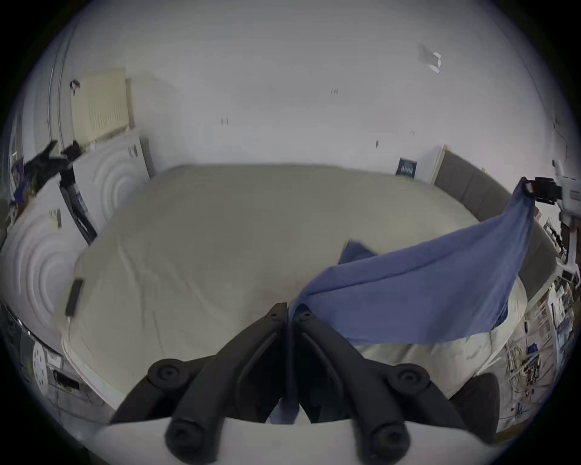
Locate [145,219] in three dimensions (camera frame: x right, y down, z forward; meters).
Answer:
(-0.567, -0.053, 0.514)

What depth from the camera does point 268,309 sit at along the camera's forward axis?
12.89 inches

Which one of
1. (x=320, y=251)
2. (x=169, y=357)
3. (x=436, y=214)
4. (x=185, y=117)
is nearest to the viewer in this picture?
(x=169, y=357)

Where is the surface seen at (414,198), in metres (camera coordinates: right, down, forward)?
(0.676, -0.192, 0.775)

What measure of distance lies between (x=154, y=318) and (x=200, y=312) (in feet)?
0.396

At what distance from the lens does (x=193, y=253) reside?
420 millimetres

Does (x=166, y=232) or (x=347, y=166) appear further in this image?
(x=347, y=166)

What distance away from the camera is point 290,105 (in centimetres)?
81.5

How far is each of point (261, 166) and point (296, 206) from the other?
0.485 m

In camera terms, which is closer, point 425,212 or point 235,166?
point 425,212

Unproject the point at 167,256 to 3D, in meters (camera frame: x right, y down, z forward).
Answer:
(-0.349, 0.065, 0.402)

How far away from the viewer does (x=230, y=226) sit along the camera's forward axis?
0.510 meters

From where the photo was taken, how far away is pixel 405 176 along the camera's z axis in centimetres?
104.7

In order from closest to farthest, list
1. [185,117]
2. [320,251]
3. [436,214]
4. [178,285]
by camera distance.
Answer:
[178,285]
[320,251]
[436,214]
[185,117]

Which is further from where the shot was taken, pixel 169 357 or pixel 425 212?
pixel 425 212

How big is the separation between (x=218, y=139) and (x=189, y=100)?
343 millimetres

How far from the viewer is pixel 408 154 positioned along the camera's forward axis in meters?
0.985

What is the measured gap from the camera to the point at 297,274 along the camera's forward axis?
15.60 inches

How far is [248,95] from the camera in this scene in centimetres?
76.3

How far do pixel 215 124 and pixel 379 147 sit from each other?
1.072 metres

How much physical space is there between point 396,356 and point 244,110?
1.228 metres

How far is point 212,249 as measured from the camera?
43.4cm

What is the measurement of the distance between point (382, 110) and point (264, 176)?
86.3 centimetres
